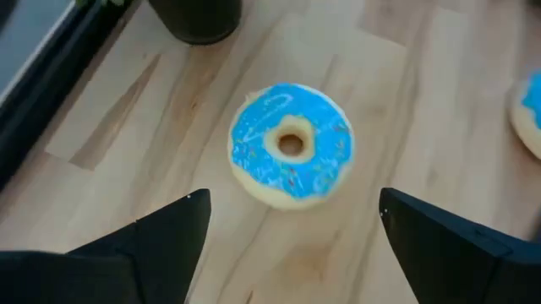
Moving straight along its axis, the tool tip reaches the level of the light-blue iced donut at pixel x=291, y=156 after 6.3 centimetres.
